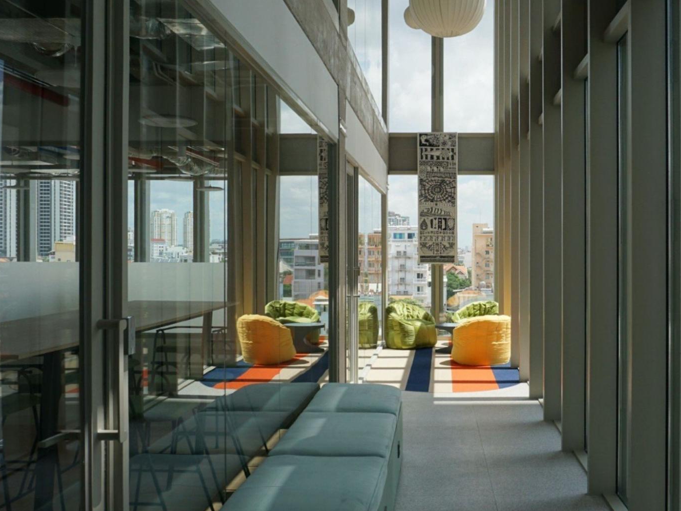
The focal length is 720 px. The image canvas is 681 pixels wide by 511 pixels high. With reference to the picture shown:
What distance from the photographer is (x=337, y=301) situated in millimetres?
6127

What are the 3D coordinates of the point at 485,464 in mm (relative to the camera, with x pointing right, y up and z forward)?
(1002, -1443, 4912)

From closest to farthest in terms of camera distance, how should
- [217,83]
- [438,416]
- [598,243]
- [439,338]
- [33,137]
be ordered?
[33,137]
[217,83]
[598,243]
[438,416]
[439,338]

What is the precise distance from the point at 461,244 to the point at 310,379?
7.29 metres

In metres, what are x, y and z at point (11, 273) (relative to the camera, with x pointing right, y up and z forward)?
(-0.70, -0.04, 1.55)

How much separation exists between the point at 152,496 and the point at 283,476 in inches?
32.9

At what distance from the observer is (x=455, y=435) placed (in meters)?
5.75

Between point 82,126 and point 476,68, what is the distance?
418 inches

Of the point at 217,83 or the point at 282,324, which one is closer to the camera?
the point at 217,83

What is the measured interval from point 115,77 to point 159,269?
0.61 m

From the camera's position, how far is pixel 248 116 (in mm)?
3364

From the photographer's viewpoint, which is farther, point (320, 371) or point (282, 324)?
point (320, 371)

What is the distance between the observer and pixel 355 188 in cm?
813

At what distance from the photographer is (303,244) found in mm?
4832

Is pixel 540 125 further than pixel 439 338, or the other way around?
pixel 439 338

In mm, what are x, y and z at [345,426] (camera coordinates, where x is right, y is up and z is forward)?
(27, -919, 3850)

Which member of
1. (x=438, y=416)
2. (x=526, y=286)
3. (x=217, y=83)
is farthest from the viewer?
(x=526, y=286)

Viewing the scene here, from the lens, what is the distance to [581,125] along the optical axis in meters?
4.97

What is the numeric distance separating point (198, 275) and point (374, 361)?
24.1ft

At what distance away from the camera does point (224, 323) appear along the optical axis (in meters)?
2.97

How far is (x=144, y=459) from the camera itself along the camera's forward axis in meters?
2.20

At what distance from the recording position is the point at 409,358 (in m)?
10.0

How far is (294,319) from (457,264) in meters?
7.84
